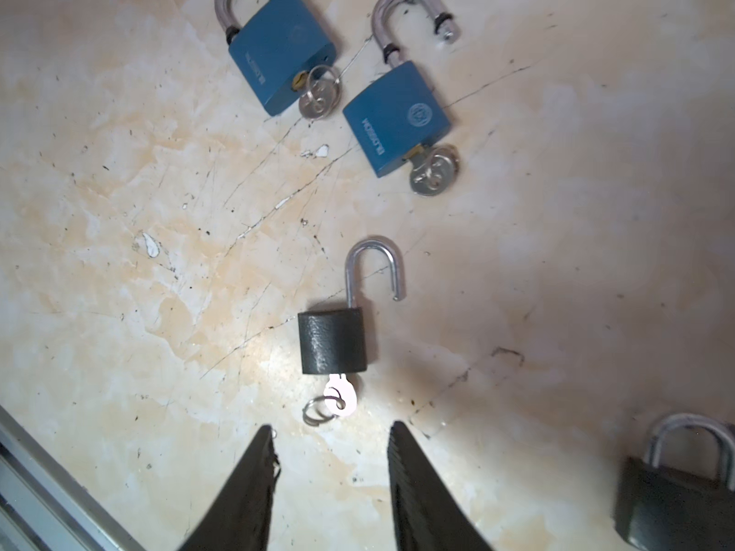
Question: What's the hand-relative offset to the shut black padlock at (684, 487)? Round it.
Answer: Roughly 5 inches to the right, 1 inch down and 0 inches forward.

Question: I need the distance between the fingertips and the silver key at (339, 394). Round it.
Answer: Around 2 inches to the silver key at (339, 394).

